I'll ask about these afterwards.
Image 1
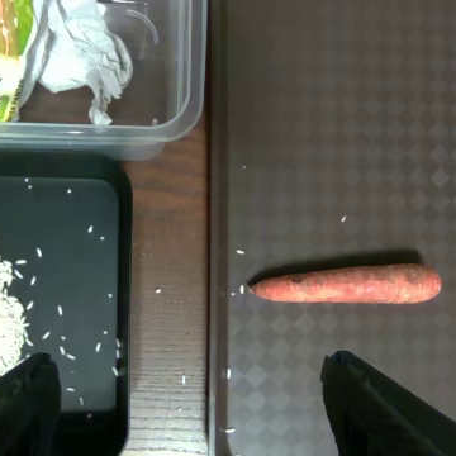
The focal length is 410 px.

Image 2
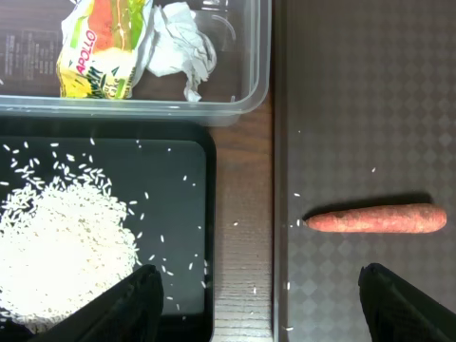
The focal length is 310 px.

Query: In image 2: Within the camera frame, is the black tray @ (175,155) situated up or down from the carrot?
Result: up
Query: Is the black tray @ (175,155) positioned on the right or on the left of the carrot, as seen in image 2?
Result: left
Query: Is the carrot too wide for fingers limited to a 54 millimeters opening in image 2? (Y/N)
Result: N
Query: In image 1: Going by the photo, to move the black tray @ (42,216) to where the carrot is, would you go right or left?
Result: right
